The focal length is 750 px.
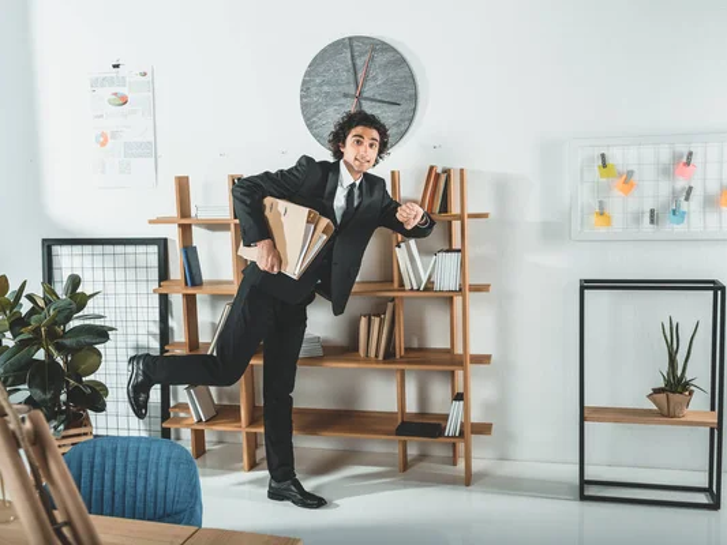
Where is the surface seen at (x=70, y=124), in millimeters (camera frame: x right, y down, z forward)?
(-1739, -878, 4486)

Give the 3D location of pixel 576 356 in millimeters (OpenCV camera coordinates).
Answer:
(1125, 443, 3930)

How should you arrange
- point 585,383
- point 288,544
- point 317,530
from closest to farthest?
point 288,544, point 317,530, point 585,383

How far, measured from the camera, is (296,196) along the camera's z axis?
3566 mm

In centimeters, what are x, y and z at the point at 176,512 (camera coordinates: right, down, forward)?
(-51, 66, 206)

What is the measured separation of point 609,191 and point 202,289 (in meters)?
2.18

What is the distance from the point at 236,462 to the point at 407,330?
3.95 feet

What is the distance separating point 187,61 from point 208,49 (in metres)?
0.14

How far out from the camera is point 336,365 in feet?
12.7

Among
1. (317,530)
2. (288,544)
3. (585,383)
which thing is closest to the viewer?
(288,544)

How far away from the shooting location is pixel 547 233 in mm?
3890

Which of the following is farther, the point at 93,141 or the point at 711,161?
the point at 93,141

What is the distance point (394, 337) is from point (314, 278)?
2.07ft

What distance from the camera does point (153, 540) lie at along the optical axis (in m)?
1.72

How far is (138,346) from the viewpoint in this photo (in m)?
4.54

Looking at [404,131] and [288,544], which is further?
[404,131]

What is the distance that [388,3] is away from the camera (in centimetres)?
393

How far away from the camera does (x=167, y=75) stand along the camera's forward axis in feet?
14.1

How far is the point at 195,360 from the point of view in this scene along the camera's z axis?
3.63 m

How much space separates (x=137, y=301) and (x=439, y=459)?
2.01 m

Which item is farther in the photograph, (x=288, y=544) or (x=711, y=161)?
(x=711, y=161)

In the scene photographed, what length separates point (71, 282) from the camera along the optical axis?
3.95m

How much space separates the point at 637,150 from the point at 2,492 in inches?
128
